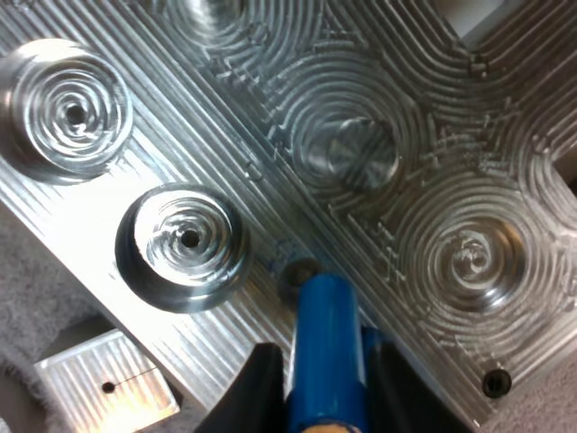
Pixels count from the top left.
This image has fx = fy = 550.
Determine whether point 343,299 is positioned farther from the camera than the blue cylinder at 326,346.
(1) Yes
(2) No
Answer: 1
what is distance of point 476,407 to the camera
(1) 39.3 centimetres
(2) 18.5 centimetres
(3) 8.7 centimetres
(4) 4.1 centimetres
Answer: 2
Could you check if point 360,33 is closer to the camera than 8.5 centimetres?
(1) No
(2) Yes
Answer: 1
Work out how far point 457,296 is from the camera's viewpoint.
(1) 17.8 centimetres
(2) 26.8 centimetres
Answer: 1
